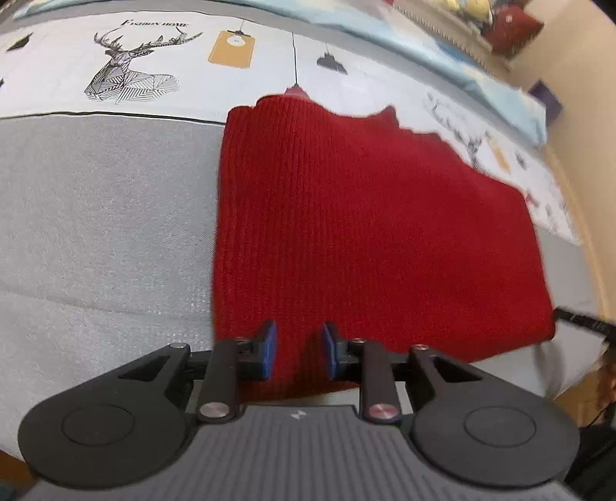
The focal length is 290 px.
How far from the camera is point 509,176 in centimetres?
52.9

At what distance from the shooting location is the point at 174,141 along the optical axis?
250 mm

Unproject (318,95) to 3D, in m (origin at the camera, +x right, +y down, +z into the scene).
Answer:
(0.025, -0.230, 0.361)

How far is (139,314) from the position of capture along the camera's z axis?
185mm

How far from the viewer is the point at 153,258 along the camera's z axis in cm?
20.4

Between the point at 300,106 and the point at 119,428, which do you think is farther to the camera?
the point at 300,106

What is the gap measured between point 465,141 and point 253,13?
0.514 metres

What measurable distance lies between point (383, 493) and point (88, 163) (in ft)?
1.005

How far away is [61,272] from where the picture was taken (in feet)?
0.555

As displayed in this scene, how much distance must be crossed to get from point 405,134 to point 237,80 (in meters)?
0.241

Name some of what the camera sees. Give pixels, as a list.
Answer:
- red knitted garment [365,232]

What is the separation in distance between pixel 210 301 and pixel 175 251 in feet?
0.162

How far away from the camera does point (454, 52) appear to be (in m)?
0.802

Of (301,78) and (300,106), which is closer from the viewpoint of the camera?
(300,106)

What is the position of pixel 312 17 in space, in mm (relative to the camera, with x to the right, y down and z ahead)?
(25, -550, 485)

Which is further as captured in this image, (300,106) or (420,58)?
(420,58)

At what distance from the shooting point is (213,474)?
0.133 ft

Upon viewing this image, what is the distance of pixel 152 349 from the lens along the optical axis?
0.588 feet
